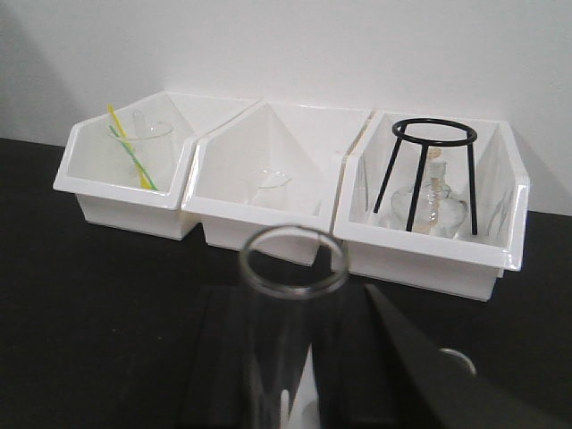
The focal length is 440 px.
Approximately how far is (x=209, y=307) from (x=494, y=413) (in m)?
0.06

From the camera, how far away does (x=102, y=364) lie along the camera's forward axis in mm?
338

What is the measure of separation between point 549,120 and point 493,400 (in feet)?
1.78

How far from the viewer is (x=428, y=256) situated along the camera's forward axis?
1.240 ft

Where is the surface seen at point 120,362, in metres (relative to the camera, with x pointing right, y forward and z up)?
(-0.126, 0.340, -0.123)

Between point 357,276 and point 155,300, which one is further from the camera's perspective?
point 357,276

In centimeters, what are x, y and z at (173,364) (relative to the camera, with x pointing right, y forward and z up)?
(-2.0, 7.9, -2.9)

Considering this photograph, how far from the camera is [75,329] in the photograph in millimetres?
372

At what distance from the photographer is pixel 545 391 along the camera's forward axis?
0.32 m

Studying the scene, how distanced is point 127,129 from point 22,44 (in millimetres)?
311

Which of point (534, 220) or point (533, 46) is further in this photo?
point (534, 220)

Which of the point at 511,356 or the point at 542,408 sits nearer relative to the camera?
the point at 542,408

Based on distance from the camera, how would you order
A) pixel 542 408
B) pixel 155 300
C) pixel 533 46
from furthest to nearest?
pixel 533 46
pixel 155 300
pixel 542 408

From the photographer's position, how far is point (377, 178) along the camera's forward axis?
535 millimetres

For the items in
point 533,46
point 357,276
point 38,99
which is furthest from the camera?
point 38,99

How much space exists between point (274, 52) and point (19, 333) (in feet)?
1.40

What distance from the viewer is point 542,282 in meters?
0.43

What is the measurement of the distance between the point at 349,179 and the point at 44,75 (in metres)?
0.57

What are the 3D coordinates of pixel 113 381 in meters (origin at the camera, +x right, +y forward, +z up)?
(-0.124, 0.324, -0.131)

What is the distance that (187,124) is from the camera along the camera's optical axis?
655 mm

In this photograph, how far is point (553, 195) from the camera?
1.810 ft

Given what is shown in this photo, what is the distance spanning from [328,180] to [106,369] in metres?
0.24

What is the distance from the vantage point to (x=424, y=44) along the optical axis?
52.4 centimetres
